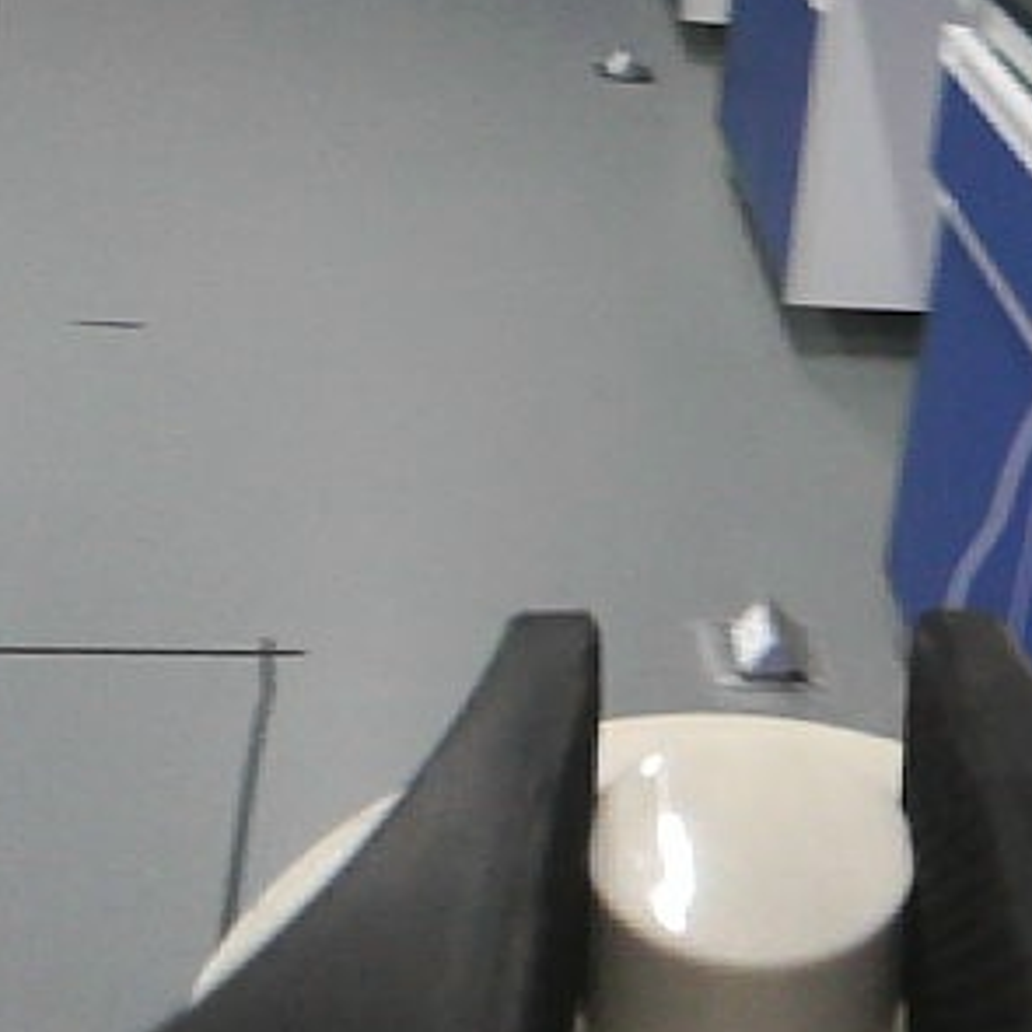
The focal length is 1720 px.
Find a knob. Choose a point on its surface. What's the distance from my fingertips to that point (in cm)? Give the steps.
Where the fingertips would meet: at (767, 756), depth: about 12.0 cm
Knob: at (746, 918), depth: about 10.3 cm
Ahead = object depth - fingertip depth = 10.3 - 12.0 = -1.7 cm
Right of the fingertips: about -0.1 cm
Down from the fingertips: about 0.5 cm
Distance = sqrt(ahead^2 + right^2 + down^2) = sqrt((-1.7)^2 + (-0.1)^2 + 0.5^2) = 1.8 cm
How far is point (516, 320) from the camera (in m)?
2.403
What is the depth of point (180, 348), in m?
2.210
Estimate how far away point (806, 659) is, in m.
1.795
